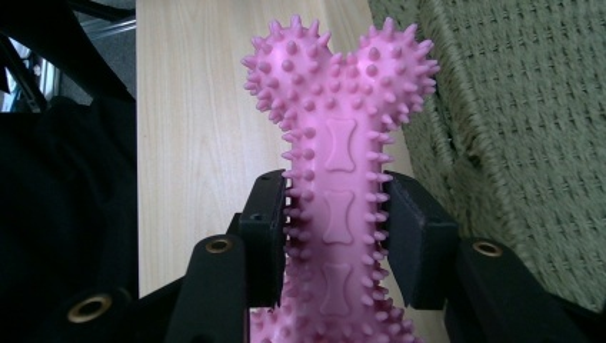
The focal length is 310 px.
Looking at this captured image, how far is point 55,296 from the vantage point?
1.009ft

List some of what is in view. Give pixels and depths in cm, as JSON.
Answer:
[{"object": "toy", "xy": [340, 165], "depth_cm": 7.5}]

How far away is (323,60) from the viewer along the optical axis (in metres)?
0.076

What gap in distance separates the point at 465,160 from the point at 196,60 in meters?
0.274

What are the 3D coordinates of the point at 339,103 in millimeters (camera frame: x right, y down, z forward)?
(9, -17, 76)

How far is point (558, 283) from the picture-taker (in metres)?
0.207

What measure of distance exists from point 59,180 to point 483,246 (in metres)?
0.411

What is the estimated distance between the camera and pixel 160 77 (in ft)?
1.048

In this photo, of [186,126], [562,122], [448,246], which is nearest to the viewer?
[448,246]

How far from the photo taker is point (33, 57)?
139.4 cm

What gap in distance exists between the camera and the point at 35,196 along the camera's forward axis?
0.325 meters

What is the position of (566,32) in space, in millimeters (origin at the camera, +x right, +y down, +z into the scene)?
(214, -113, 251)

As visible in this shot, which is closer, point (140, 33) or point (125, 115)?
point (140, 33)

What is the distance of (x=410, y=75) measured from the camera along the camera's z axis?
7.7 centimetres

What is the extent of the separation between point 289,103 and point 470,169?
10.8 cm

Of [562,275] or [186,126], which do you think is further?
[186,126]

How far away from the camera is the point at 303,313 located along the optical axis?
0.246 feet

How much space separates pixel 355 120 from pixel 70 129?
43.6cm
